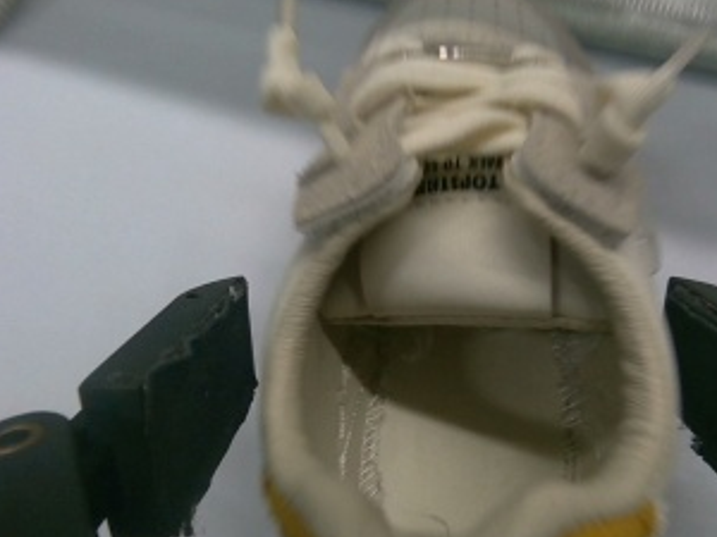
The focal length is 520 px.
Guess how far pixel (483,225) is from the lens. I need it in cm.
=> That's 7.0 centimetres.
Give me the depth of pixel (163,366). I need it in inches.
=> It's roughly 2.7 inches from the lens.
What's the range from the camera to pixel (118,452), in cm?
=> Roughly 6.4 centimetres.
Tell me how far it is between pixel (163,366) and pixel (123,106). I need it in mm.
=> Best guess: 154 millimetres.
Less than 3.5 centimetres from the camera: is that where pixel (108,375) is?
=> nope
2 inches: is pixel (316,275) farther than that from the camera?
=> yep
